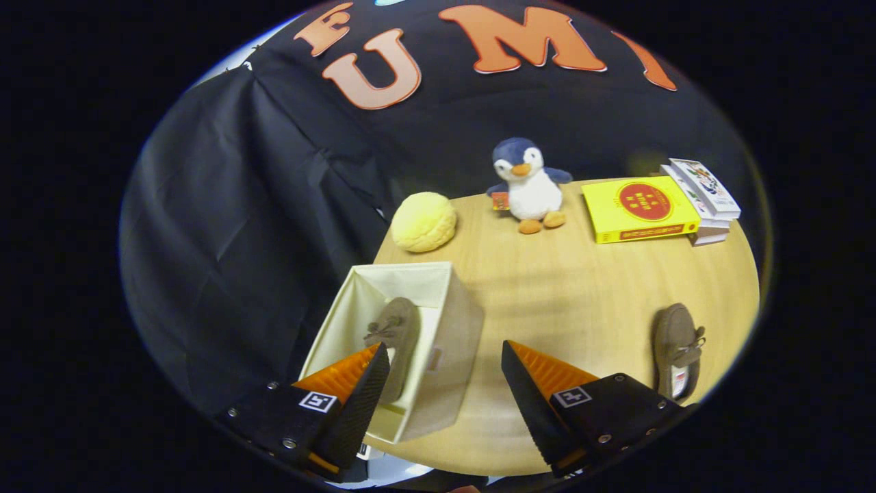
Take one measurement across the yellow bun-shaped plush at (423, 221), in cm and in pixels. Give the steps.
True size ≈ 14.8 cm
Edge pixels: (391, 226), (455, 218)
Size in the image = √((455 - 391)² + (226 - 218)²) = 64 px
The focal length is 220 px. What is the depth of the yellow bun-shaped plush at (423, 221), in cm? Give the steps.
Depth = focal length × true size / size in the image = 220 × 14.8 / 64 = 50.9 cm
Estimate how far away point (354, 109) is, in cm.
56.5
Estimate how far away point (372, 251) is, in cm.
100.8
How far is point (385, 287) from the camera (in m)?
0.387
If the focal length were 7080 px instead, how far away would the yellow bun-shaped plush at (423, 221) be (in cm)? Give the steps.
Depth = focal length × true size / size in the image = 7080 × 14.8 / 64 = 1637.2 cm
